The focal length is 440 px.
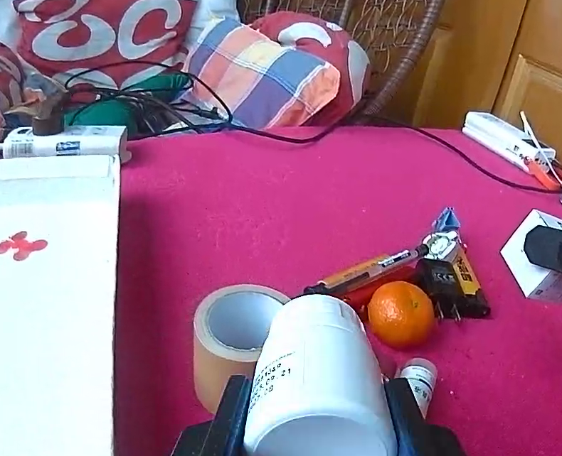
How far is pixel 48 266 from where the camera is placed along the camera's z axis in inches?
10.96

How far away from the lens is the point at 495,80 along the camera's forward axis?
626 mm

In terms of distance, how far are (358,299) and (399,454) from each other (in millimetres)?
182

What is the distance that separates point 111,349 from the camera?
7.52 inches

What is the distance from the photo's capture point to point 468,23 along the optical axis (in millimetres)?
640

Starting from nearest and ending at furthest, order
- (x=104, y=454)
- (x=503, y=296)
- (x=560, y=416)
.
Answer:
(x=104, y=454) < (x=560, y=416) < (x=503, y=296)

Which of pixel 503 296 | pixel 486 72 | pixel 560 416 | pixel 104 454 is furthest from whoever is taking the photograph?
pixel 486 72

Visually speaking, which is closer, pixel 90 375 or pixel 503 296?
pixel 90 375

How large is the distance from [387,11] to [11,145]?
23.12 inches

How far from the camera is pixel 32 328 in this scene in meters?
0.229

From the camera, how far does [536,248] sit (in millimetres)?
194

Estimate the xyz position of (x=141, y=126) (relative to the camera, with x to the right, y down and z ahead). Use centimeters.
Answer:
(-19.1, -14.3, 56.9)

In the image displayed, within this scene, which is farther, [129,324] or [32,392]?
[129,324]

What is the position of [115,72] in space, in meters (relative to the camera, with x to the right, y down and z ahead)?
(-0.305, -0.295, 0.733)

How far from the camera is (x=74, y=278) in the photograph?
272 millimetres

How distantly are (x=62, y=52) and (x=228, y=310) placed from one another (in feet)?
2.268

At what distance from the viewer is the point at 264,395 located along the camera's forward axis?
0.323 ft

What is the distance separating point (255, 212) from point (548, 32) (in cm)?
54.1

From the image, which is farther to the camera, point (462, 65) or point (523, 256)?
point (462, 65)

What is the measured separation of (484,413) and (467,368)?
3.5 centimetres

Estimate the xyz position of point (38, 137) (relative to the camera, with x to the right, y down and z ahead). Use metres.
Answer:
(-0.239, -0.097, 0.380)

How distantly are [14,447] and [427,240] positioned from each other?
314 mm

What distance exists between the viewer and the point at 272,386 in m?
0.100
